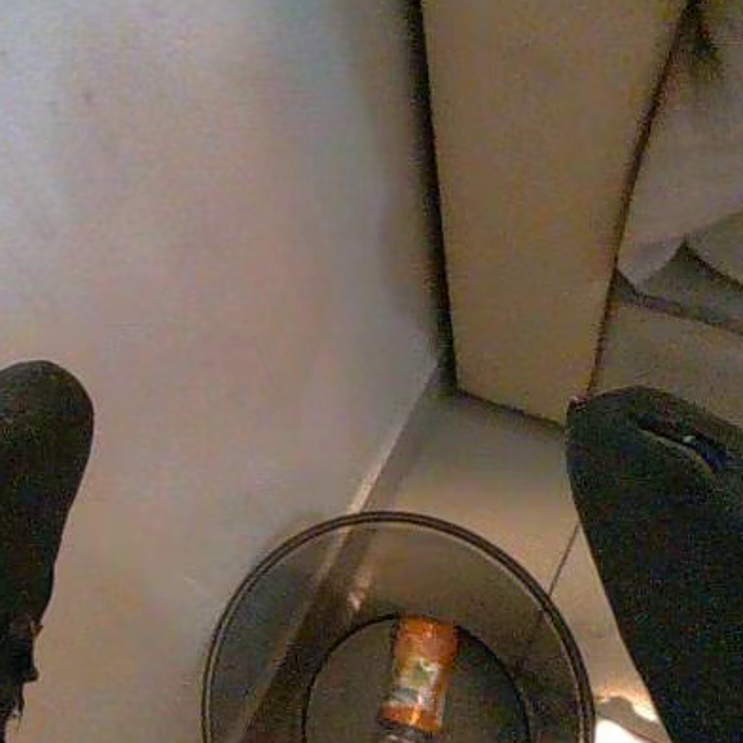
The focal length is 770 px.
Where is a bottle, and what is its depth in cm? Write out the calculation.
Pixel: (427, 645)
Endpoints: (382, 708), (441, 720)
Size in pixels = sqrt((441 - 382)**2 + (720 - 708)**2) = 60 px
Actual size ~ 5.2 cm
Depth = focal length * actual size / size in pixels = 770 * 5.2 / 60 = 66.7 cm
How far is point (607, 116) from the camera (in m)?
0.447
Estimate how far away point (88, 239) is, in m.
0.292
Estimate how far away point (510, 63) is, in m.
0.453
